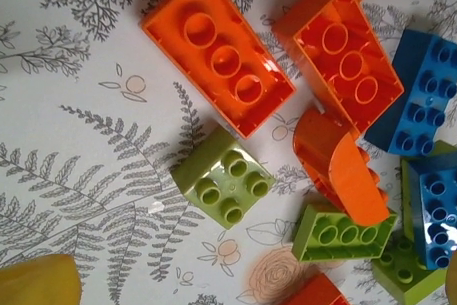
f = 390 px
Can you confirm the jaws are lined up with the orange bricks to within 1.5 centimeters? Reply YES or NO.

NO

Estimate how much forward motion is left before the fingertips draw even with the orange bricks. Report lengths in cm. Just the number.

8.2

